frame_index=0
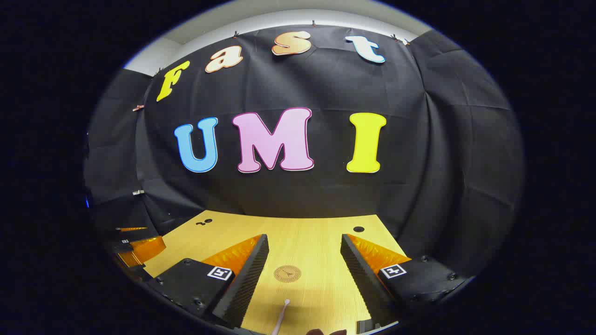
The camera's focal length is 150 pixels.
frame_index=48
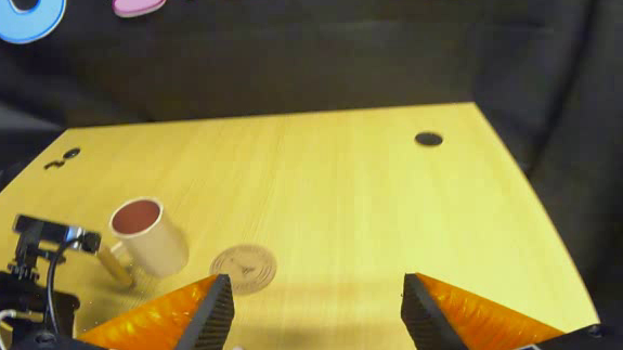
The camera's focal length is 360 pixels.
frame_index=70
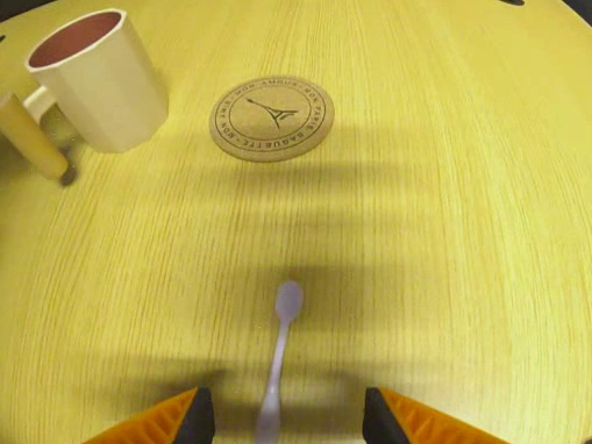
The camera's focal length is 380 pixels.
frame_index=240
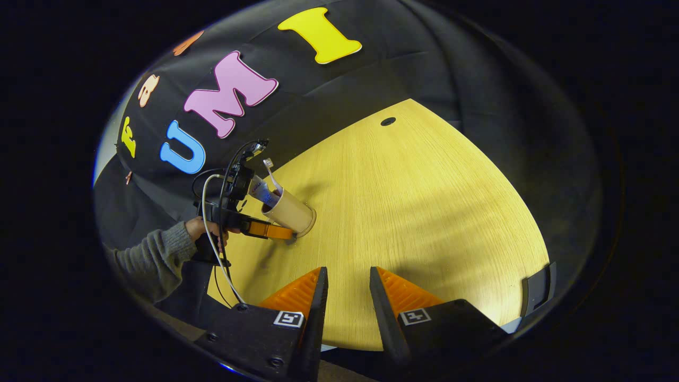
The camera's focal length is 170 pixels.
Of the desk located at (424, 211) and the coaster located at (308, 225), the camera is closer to the desk.
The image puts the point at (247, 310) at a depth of 6.3 centimeters.
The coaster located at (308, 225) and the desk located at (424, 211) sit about 24.6 centimeters from each other.
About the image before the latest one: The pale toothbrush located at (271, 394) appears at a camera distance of 16.5 centimeters.
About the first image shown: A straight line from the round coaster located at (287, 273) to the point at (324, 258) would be 14.1 centimeters long.
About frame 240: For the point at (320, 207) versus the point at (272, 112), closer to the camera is the point at (320, 207).
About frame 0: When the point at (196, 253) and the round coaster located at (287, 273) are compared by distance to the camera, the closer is the round coaster located at (287, 273).
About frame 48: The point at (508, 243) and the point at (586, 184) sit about 44.4 centimeters from each other.
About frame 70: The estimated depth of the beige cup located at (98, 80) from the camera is 20.1 centimeters.
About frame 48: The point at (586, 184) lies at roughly 60.5 centimeters from the camera.
